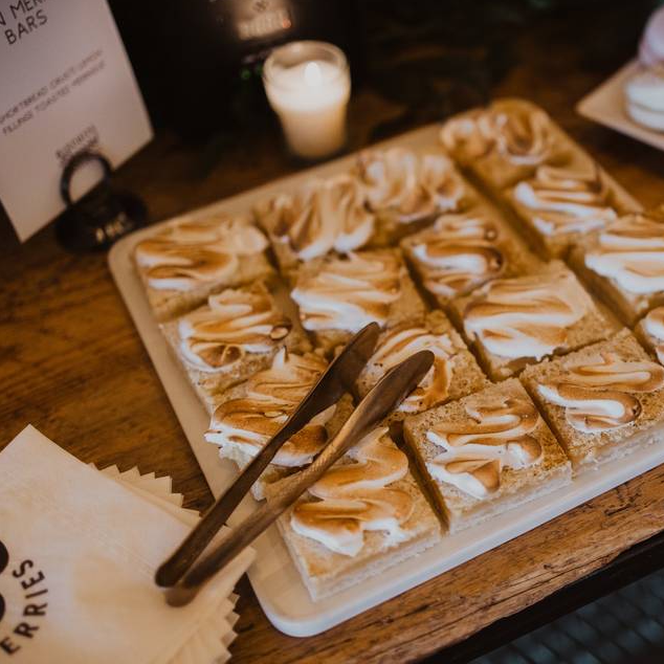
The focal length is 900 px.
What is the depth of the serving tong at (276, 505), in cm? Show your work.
Endpoints: (169, 604), (423, 350)
Physical size ~ 14.9 cm
Size in pixels = sqrt((423 - 169)**2 + (604 - 350)**2) = 359 px
Distance from the camera = focal length * physical size / size in pixels = 900 * 14.9 / 359 = 37.4 cm
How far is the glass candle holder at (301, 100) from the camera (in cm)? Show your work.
Endpoints: (308, 40), (308, 160)
Physical size ~ 6.8 cm
Size in pixels = 160 - 40 = 120 px
Distance from the camera = focal length * physical size / size in pixels = 900 * 6.8 / 120 = 51.0 cm
